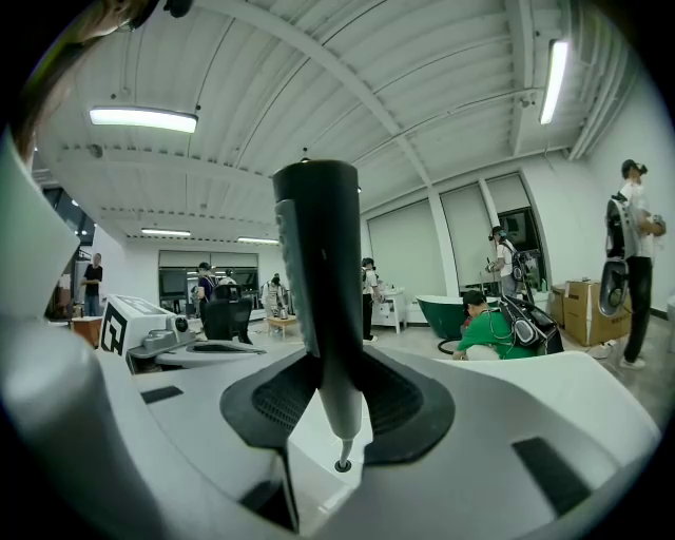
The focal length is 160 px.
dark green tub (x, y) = (442, 312)
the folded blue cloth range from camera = Not found.
